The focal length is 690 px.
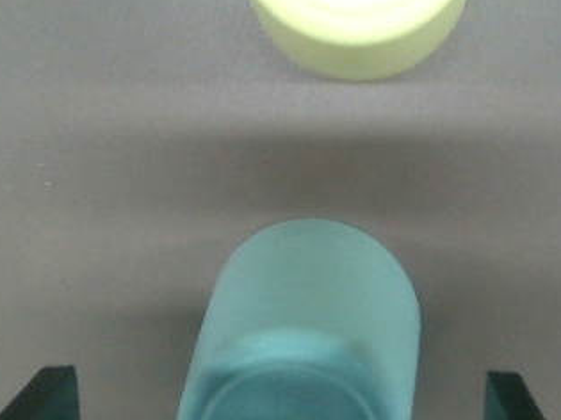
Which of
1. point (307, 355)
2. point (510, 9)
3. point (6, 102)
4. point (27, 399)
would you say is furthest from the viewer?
point (6, 102)

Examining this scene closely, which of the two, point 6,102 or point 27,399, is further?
point 6,102

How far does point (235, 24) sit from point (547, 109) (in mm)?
110

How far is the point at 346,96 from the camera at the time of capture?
23.3cm

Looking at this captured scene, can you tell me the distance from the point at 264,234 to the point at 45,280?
0.271ft

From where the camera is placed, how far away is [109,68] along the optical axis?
0.789ft

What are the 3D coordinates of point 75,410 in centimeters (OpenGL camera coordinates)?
(-4.5, -4.4, -16.0)

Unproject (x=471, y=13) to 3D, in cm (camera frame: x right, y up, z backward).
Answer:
(6.4, 6.6, -22.2)

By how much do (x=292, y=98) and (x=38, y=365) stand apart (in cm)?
13.6

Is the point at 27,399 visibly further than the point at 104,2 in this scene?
No

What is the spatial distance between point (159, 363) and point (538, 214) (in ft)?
0.479

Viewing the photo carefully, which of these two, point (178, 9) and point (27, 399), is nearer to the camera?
point (27, 399)

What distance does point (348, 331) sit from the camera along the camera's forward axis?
176 millimetres

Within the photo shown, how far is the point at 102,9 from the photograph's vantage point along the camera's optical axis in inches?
9.31

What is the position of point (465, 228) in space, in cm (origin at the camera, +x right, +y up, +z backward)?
(6.5, -0.6, -23.8)

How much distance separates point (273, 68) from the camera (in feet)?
0.768

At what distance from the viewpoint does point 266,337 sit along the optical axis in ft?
0.561

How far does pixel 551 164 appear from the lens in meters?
0.230

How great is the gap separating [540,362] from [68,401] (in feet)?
0.543

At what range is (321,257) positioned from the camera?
0.218 meters

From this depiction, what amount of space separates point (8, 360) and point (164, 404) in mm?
60

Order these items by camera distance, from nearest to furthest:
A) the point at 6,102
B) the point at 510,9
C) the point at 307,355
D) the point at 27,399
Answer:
the point at 27,399, the point at 307,355, the point at 510,9, the point at 6,102

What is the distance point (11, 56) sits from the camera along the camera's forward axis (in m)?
0.243
